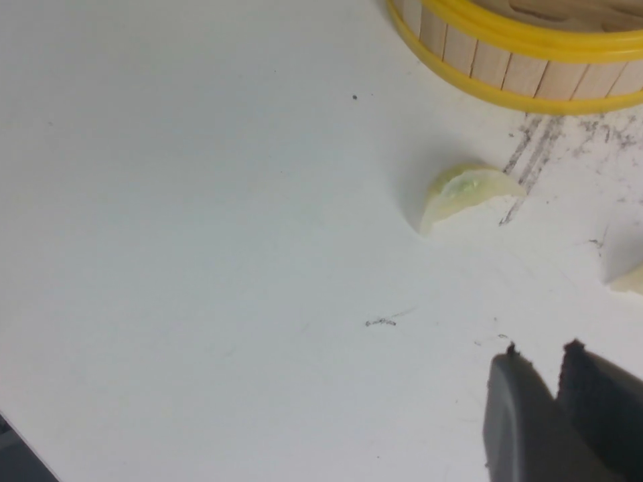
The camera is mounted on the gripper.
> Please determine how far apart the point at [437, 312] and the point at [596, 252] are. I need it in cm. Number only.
9.0
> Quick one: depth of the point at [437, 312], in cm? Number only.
33.3
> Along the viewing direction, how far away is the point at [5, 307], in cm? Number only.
36.7
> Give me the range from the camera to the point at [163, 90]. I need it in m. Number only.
0.397
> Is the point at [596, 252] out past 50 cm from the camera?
No.
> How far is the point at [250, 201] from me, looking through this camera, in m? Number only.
0.365
